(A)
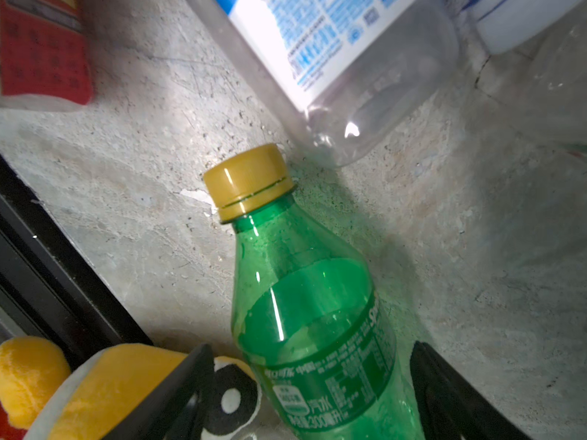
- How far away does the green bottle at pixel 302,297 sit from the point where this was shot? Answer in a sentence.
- The distance from the camera to the green bottle at pixel 302,297 is 8.4 centimeters.
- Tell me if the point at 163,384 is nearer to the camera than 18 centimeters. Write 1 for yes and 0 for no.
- 1
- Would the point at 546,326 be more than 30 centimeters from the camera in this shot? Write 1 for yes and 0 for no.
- 0
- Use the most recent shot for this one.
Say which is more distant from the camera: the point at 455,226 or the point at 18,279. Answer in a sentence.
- Of the pair the point at 455,226 and the point at 18,279, the one farther out is the point at 18,279.
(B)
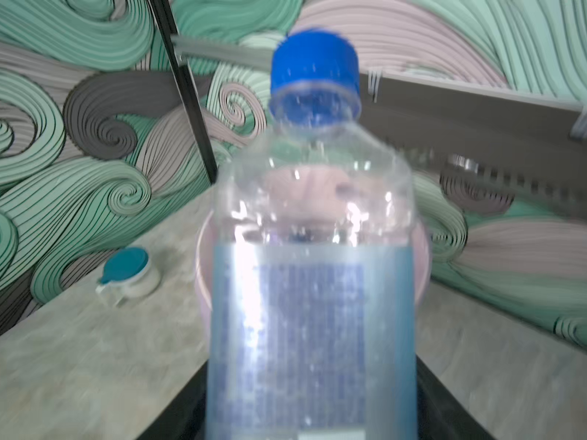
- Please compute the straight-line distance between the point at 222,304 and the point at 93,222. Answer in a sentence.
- Measured point to point, the point at 222,304 and the point at 93,222 are 77.2 centimeters apart.
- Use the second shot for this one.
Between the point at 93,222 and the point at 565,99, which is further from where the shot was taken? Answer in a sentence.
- Between the point at 93,222 and the point at 565,99, the one that lies farther from the camera is the point at 93,222.
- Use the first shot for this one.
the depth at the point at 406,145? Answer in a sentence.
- The camera sees the point at 406,145 at a depth of 11.3 centimeters.
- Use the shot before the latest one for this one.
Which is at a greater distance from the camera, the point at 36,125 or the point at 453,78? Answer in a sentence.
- Of the point at 36,125 and the point at 453,78, the one farther from the camera is the point at 36,125.
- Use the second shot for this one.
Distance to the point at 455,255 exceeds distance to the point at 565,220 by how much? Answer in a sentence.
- The point at 455,255 is farther from the camera than the point at 565,220 by 15.6 centimeters.
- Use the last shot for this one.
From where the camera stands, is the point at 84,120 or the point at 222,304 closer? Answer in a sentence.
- Of the point at 222,304 and the point at 84,120, the one nearer the lens is the point at 222,304.
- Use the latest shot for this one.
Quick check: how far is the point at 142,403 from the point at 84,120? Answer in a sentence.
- Going straight from the point at 142,403 to the point at 84,120 covers 55.7 centimeters.
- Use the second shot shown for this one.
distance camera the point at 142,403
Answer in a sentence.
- The picture puts the point at 142,403 at a depth of 45.1 centimeters.
